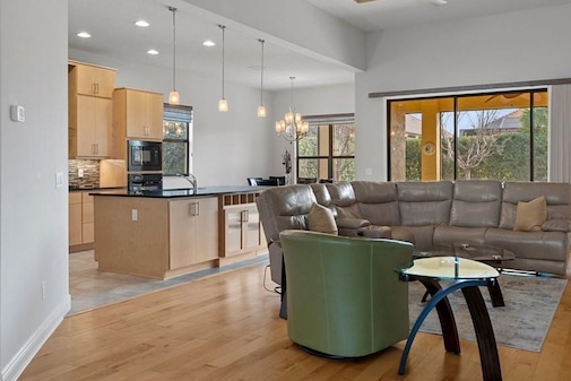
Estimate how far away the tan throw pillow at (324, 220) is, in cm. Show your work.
Opposite edges: (318, 203), (318, 232)
Physical size ≈ 27.4 cm
Apparent size = 232 - 203 = 29 px
Focal length ≈ 510 px
Depth = focal length × physical size / apparent size = 510 × 27.4 / 29 = 481.9 cm
